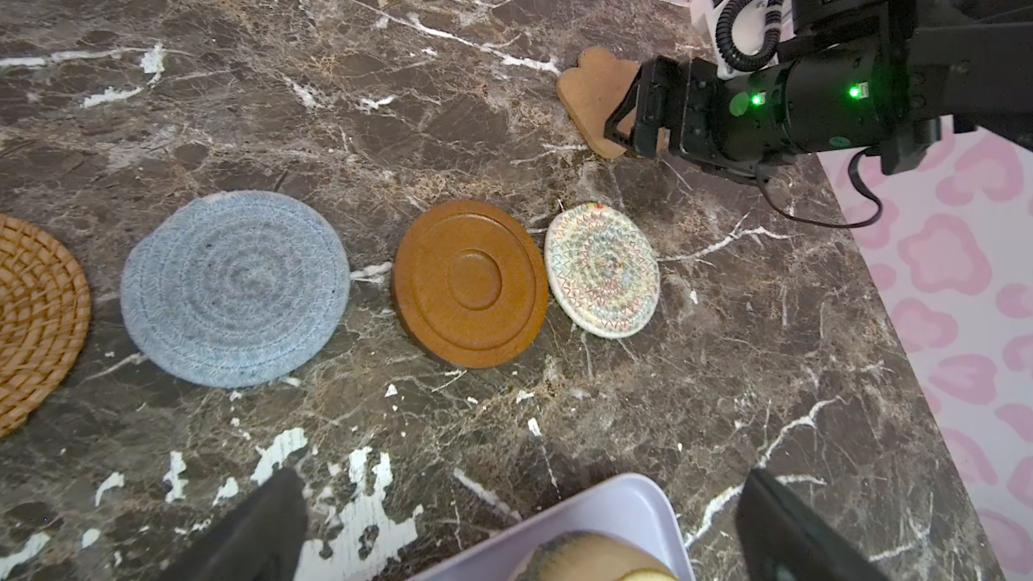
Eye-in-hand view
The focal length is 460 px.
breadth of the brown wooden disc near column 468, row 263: 10.7 centimetres
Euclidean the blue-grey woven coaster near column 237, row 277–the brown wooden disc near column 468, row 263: 13.6 centimetres
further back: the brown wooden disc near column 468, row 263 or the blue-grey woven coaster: the brown wooden disc
